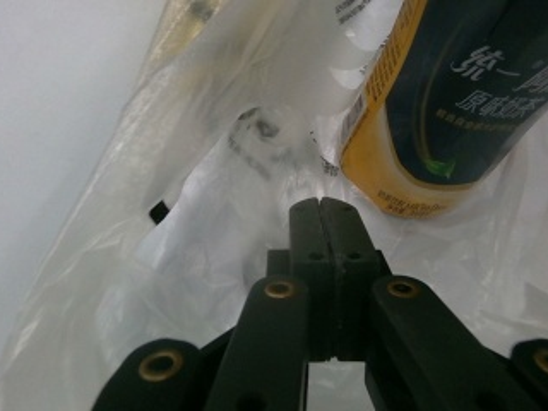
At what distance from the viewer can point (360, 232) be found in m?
0.090

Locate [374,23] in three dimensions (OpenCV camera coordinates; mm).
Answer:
(48, -88, 178)

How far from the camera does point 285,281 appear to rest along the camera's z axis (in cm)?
7.4

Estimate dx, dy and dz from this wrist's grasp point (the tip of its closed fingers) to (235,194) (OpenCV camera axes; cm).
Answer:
(-2.7, -1.2, 2.5)

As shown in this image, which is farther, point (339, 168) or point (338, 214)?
point (339, 168)

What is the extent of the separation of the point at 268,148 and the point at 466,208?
0.083 metres

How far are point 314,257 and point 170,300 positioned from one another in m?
0.056

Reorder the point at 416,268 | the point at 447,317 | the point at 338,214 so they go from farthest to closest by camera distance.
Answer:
the point at 416,268 → the point at 338,214 → the point at 447,317

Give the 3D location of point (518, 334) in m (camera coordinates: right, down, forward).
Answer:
(0.082, 0.043, 0.121)

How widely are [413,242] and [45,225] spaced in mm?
144

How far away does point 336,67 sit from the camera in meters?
0.170

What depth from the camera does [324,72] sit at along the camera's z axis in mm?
169

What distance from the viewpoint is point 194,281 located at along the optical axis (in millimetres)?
119

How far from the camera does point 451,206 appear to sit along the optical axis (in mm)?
137

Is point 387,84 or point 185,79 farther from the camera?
point 185,79

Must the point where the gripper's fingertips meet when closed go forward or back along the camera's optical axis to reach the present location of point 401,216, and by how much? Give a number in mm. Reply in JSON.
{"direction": "forward", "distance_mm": 33}

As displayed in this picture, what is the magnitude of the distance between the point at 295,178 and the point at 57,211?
0.095 metres

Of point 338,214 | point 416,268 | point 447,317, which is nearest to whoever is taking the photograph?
point 447,317

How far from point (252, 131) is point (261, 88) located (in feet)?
0.087

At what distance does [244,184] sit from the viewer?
0.462ft

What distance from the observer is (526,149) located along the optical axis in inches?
6.51

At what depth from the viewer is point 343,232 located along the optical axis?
0.090 m

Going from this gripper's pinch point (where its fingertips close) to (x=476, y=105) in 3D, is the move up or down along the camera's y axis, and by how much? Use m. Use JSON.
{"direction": "up", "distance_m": 0.034}

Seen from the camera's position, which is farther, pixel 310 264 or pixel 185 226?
pixel 185 226

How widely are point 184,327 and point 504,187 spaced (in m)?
0.141

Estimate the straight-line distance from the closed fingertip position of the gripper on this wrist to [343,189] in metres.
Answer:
0.037

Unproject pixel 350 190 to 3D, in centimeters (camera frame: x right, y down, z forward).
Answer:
(3.0, -0.6, 14.5)
